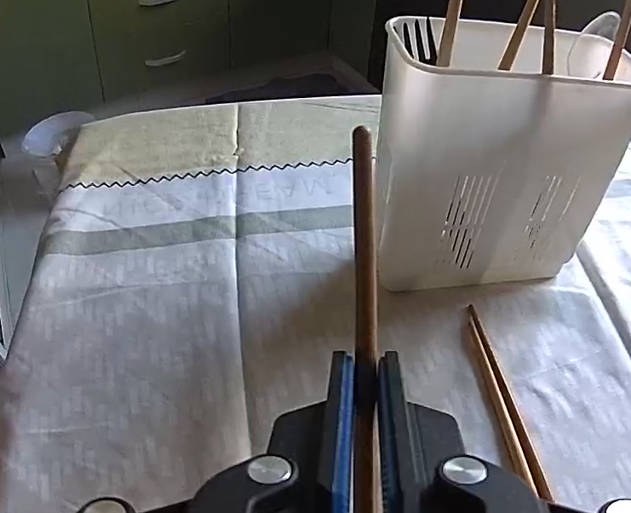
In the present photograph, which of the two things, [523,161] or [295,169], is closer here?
[523,161]

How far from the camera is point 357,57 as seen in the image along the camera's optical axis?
5.818ft

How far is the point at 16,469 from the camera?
232 millimetres

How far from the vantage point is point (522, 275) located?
32.5cm

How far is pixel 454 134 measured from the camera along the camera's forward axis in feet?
0.768

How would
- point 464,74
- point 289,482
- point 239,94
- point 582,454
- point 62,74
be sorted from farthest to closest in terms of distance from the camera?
point 239,94, point 62,74, point 582,454, point 464,74, point 289,482

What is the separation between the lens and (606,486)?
0.764 ft

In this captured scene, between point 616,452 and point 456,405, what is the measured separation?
10.0cm

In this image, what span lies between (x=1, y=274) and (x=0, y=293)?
79 millimetres

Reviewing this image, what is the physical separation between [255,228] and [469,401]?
0.600 feet

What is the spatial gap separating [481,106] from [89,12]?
1553 millimetres

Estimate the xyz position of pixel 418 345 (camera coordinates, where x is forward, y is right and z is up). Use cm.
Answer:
(29.8, 5.9, -5.2)

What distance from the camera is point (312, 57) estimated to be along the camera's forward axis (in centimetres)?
191.4

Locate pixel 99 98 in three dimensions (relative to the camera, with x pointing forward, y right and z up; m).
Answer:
(1.612, -0.740, 0.524)

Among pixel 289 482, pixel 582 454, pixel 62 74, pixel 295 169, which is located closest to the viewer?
pixel 289 482

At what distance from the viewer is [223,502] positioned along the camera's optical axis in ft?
0.238

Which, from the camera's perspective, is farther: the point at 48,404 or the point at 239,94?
the point at 239,94

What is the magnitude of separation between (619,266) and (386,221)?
0.646 feet

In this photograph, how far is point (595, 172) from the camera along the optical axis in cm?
26.0

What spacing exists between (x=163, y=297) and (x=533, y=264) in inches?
9.28

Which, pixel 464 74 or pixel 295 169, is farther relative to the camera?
pixel 295 169

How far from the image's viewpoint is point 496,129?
23.2cm

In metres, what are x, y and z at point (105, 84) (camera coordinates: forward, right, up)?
(1.589, -0.712, 0.563)
